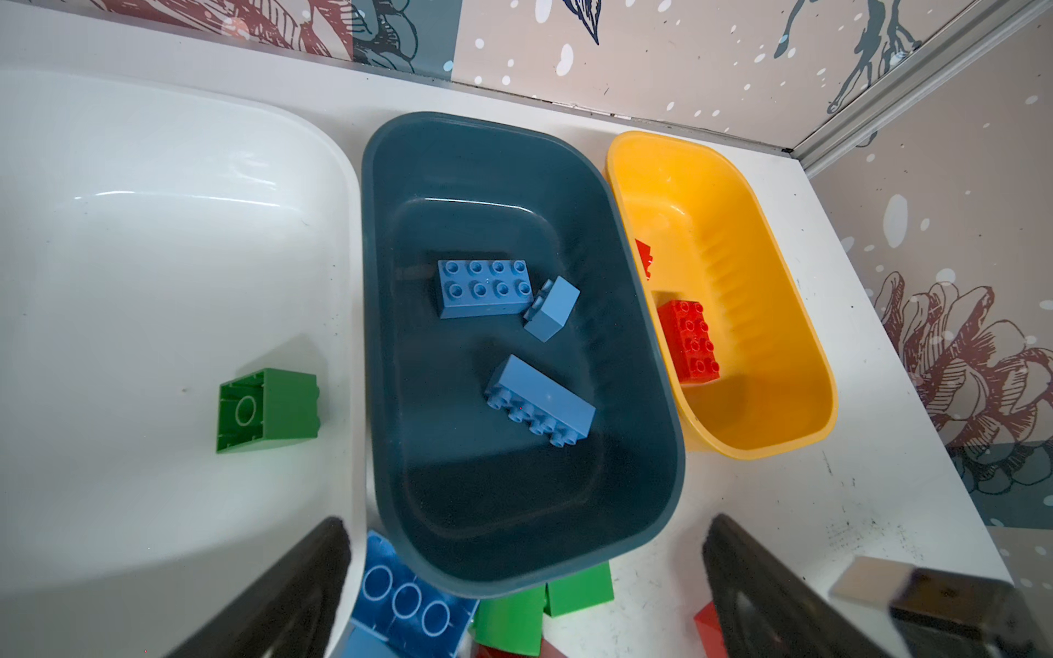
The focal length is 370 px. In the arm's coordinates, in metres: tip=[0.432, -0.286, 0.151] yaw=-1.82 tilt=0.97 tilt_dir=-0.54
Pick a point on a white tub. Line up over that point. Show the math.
White tub: pixel (143, 170)
Going straight down, the gripper lands at: (432, 522)
Gap right in the picture ≈ -0.171 m
Gap up in the picture ≈ 0.161 m
Picture right, in the arm's axes = (cos(yaw), sin(yaw)) = (cos(-1.82), sin(-1.82)) = (-0.247, -0.969)
Picture up, in the arm's axes = (-sin(yaw), cos(yaw)) = (0.969, -0.247)
Move = gap right × picture right + gap up × picture up = -0.171 × (-0.247, -0.969) + 0.161 × (0.969, -0.247) = (0.198, 0.126) m
New position = tip + move = (0.432, -0.286) + (0.198, 0.126) = (0.630, -0.160) m
Distance to move = √(0.198² + 0.126²) = 0.235 m
Lined up to begin with (within 0.02 m)? 0.235 ≥ 0.02, so no
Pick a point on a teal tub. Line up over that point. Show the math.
Teal tub: pixel (490, 170)
Going straight down, the gripper lands at: (432, 522)
Gap right in the picture ≈ 0.015 m
Gap up in the picture ≈ 0.214 m
Picture right, in the arm's axes = (cos(yaw), sin(yaw)) = (cos(-1.82), sin(-1.82)) = (-0.247, -0.969)
Picture up, in the arm's axes = (-sin(yaw), cos(yaw)) = (0.969, -0.247)
Move = gap right × picture right + gap up × picture up = 0.015 × (-0.247, -0.969) + 0.214 × (0.969, -0.247) = (0.204, -0.067) m
New position = tip + move = (0.432, -0.286) + (0.204, -0.067) = (0.636, -0.353) m
Distance to move = √(0.204² + (-0.067)²) = 0.215 m
Lined up to begin with (within 0.02 m)? 0.215 ≥ 0.02, so no
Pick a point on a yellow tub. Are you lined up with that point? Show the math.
Yellow tub: pixel (741, 239)
Going straight down, the gripper lands at: (432, 522)
Gap right in the picture ≈ 0.256 m
Gap up in the picture ≈ 0.216 m
Picture right, in the arm's axes = (cos(yaw), sin(yaw)) = (cos(-1.82), sin(-1.82)) = (-0.247, -0.969)
Picture up, in the arm's axes = (-sin(yaw), cos(yaw)) = (0.969, -0.247)
Move = gap right × picture right + gap up × picture up = 0.256 × (-0.247, -0.969) + 0.216 × (0.969, -0.247) = (0.146, -0.301) m
New position = tip + move = (0.432, -0.286) + (0.146, -0.301) = (0.578, -0.587) m
Distance to move = √(0.146² + (-0.301)²) = 0.335 m
Lined up (within 0.02 m)? 0.335 ≥ 0.02, so no
